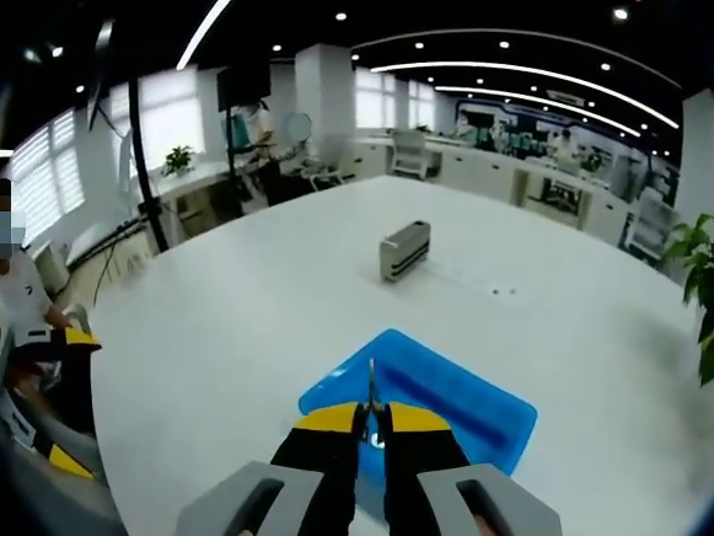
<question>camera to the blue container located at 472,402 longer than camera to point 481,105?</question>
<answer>no</answer>
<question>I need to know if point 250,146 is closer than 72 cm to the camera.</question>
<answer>no</answer>
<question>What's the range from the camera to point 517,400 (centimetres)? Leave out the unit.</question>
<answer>16.8</answer>
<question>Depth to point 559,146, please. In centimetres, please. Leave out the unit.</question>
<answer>334.8</answer>
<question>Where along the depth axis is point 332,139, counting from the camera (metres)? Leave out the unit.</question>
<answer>2.254</answer>
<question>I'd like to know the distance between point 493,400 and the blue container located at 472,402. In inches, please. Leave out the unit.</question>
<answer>0.9</answer>
